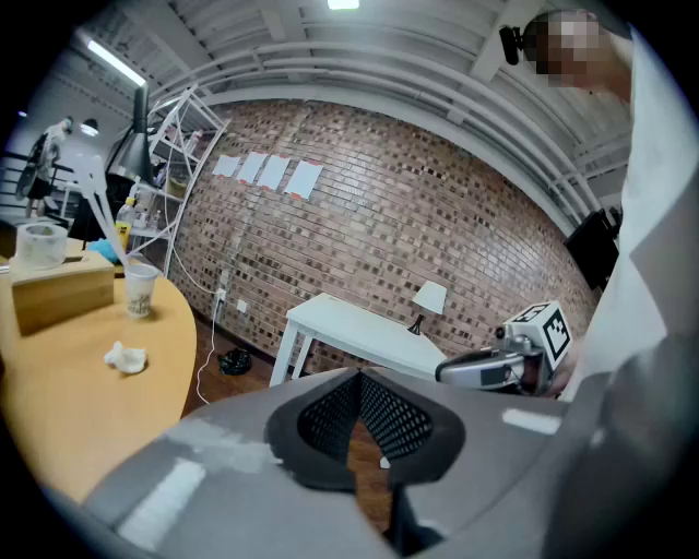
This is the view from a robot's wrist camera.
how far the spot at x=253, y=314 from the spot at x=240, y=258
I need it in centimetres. roughly 48.3 centimetres
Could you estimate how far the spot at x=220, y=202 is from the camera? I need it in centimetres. 116.7 centimetres or so.
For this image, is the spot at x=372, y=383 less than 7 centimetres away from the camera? no
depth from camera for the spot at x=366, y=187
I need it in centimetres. That's 112.5 centimetres.
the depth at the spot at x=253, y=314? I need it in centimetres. Depth: 122.5 centimetres.
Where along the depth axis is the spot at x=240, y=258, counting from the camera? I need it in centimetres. Its depth is about 119.4 centimetres.
